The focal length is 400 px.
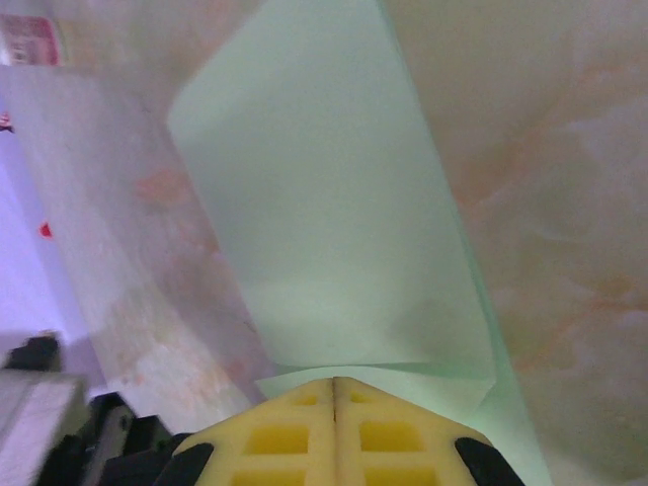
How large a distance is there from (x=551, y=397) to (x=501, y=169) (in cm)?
4.7

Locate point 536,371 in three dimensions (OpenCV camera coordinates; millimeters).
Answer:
(42, 26, 79)

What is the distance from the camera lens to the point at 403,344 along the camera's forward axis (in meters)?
0.104

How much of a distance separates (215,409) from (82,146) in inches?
8.41

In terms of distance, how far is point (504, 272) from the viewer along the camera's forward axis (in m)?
0.078

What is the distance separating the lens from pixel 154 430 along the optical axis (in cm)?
17.3

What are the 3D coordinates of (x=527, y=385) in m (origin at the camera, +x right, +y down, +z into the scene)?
(0.042, 0.029, 0.081)

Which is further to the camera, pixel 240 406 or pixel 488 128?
pixel 240 406

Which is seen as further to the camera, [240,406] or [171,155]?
[240,406]

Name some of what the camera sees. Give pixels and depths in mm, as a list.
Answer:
- paper (334, 203): 108 mm

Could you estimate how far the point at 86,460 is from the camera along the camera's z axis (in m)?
0.142

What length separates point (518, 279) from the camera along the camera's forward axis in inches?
3.00

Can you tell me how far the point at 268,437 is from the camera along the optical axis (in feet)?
0.236

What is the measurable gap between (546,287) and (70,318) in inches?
29.33

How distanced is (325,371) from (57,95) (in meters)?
0.311

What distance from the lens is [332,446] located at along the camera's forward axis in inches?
2.46

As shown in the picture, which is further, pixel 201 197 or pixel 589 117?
pixel 201 197

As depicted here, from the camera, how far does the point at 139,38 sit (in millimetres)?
167
